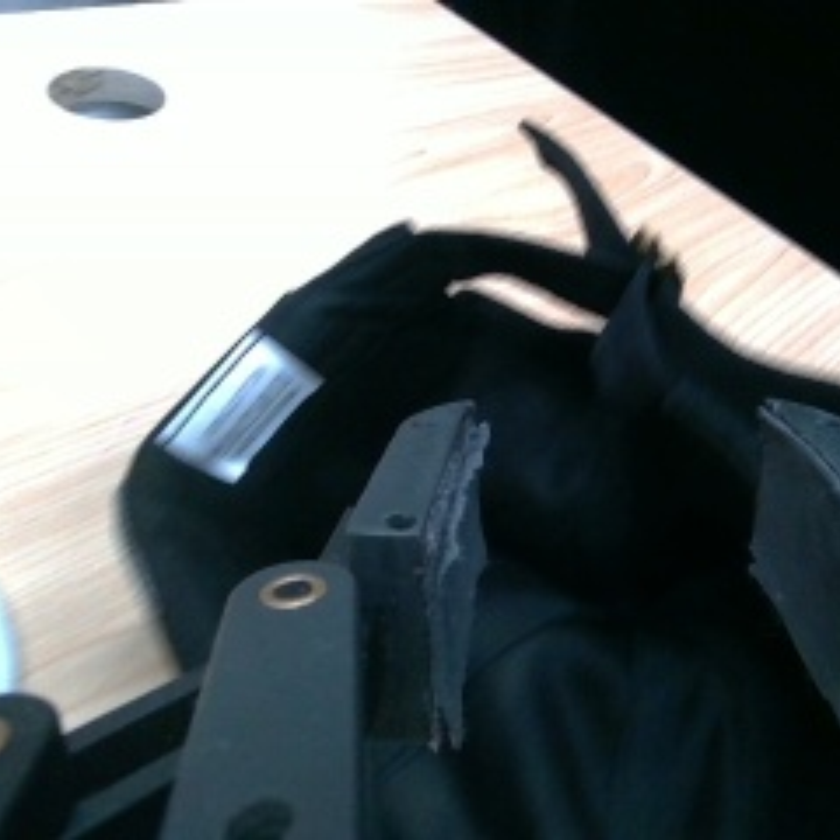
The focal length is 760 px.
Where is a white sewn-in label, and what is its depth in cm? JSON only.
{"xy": [239, 407], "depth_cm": 17.0}
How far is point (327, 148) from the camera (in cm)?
36.7
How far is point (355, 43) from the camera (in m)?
0.450
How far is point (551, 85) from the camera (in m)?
0.480
